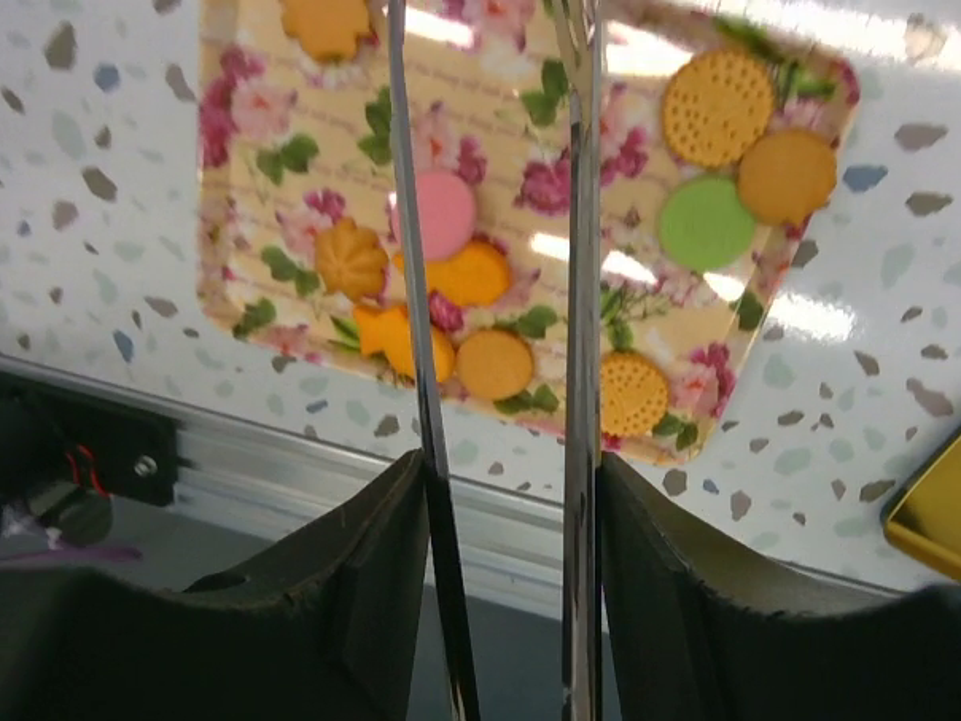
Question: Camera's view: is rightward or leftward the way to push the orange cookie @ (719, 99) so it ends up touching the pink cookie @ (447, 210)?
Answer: leftward

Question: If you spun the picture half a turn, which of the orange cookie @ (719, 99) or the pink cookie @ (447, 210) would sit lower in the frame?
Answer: the orange cookie

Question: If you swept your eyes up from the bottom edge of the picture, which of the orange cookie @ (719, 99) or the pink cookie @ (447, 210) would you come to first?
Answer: the pink cookie

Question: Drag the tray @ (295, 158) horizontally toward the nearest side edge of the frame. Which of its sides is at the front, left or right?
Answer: left

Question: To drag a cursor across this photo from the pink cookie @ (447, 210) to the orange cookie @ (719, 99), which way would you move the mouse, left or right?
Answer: right

